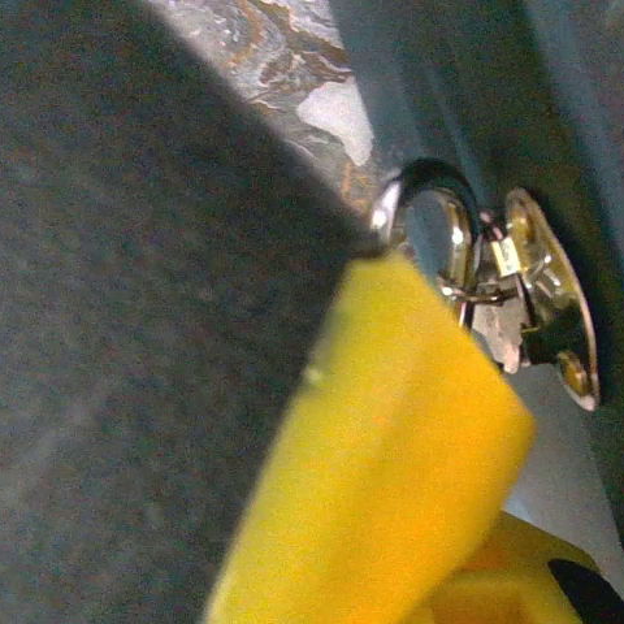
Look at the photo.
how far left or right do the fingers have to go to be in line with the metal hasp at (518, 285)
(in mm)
It comes to 19 millimetres right.
